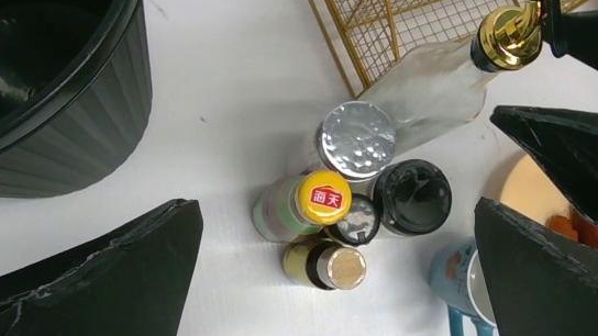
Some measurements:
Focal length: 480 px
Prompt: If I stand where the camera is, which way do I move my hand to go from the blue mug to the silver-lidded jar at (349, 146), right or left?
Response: left

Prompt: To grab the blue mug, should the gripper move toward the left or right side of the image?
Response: right

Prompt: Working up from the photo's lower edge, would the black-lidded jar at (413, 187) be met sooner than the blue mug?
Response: no

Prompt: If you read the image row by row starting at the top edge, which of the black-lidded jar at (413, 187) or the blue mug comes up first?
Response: the black-lidded jar

